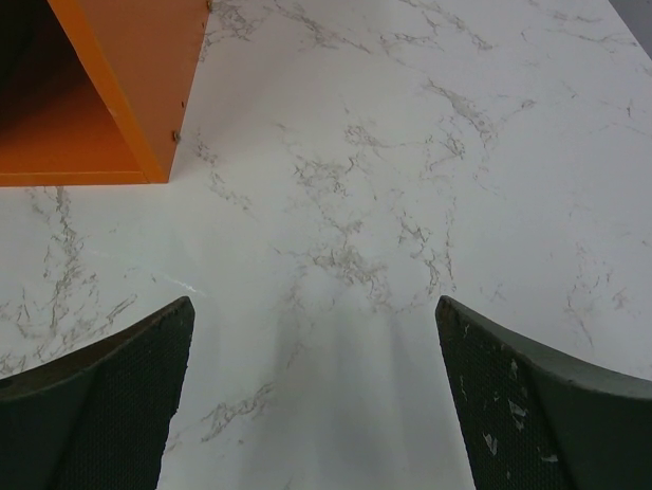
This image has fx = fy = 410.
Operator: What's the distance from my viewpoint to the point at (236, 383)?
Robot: about 201 millimeters
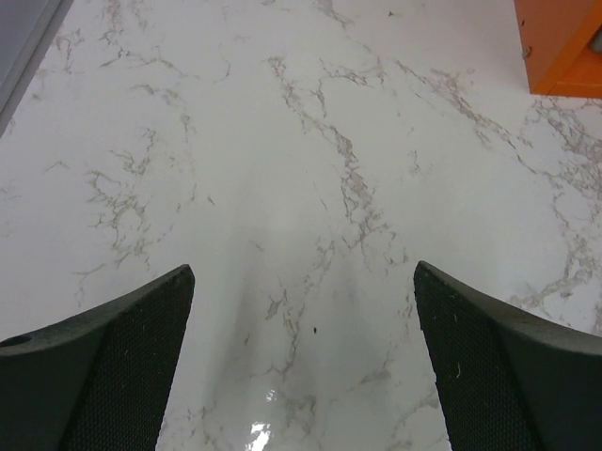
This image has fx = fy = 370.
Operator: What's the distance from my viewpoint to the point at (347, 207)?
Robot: about 235 millimeters
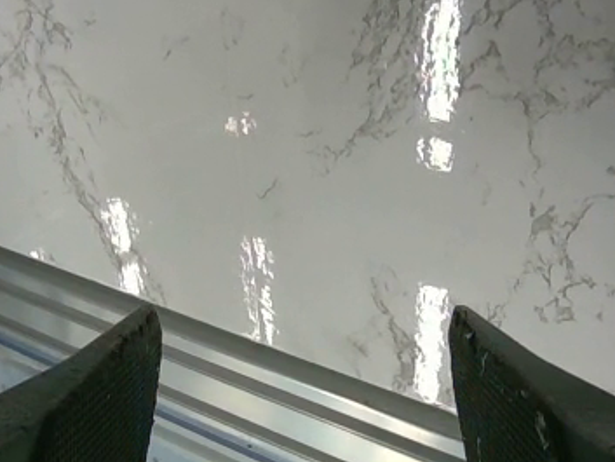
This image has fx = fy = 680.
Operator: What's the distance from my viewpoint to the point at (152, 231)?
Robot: about 301 millimeters
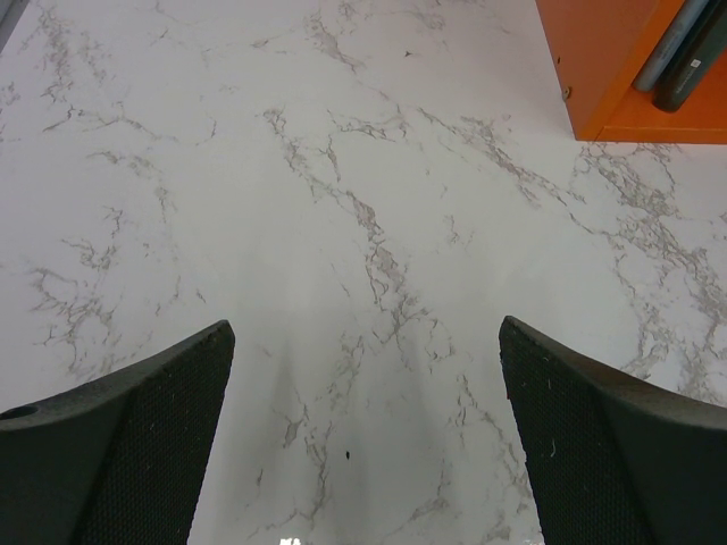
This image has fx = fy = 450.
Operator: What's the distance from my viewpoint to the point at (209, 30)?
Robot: about 327 millimeters
